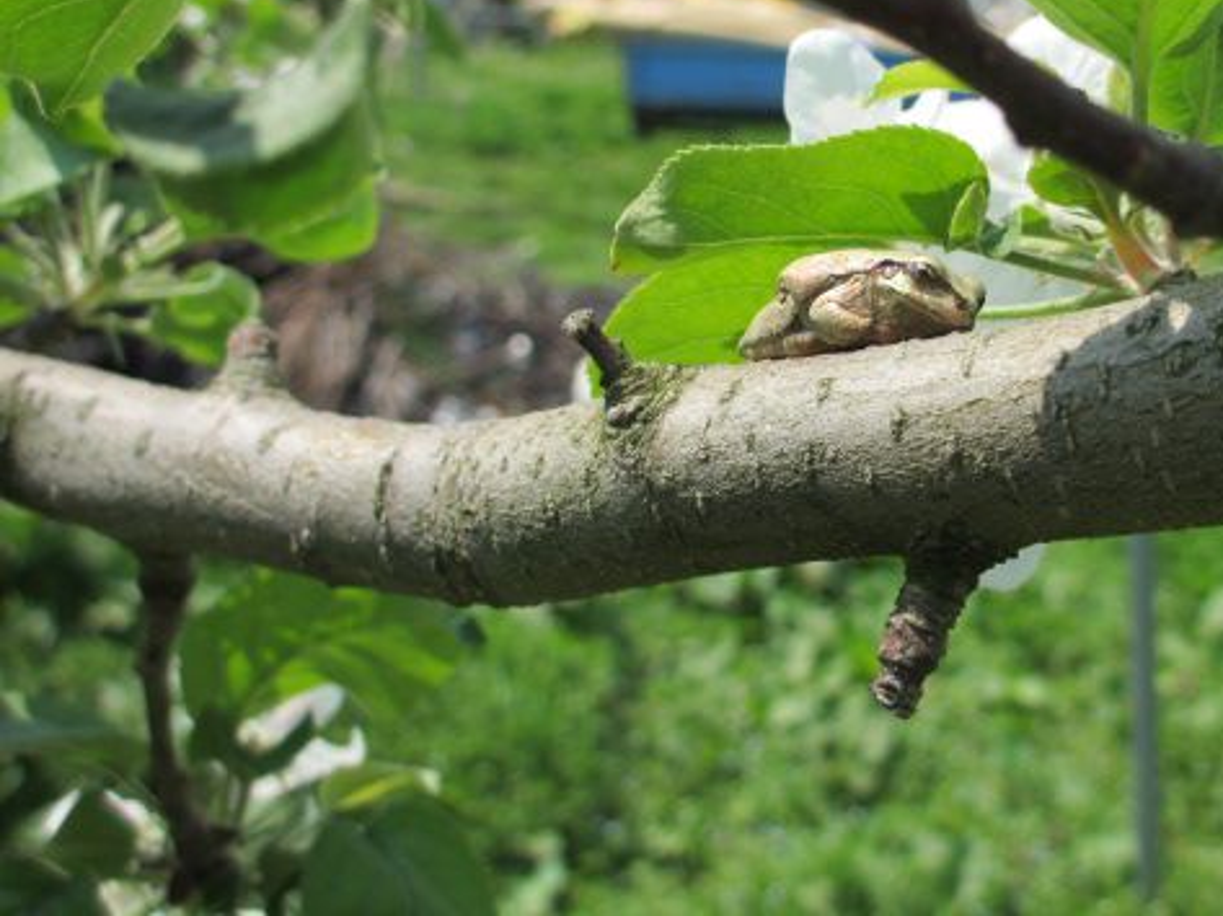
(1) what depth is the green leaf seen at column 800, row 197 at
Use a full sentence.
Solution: Along the camera's viewing axis, the green leaf seen at column 800, row 197 is 353 mm out.
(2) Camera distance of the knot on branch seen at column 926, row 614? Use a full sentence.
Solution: Measured from the camera, the knot on branch seen at column 926, row 614 is 334 mm away.
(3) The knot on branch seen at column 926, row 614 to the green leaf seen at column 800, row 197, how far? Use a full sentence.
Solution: The knot on branch seen at column 926, row 614 and the green leaf seen at column 800, row 197 are 61 mm apart.
